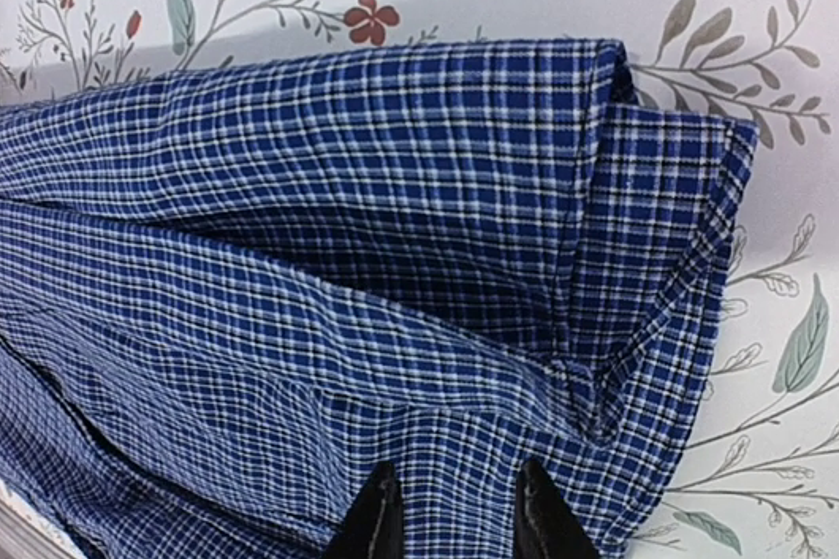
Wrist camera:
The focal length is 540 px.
Q1. How far left or right, up or down, and forward or back must the fingertips move to reach the check cloth at pixel column 336, row 192, in mm?
A1. Left 28 millimetres / up 35 millimetres / forward 55 millimetres.

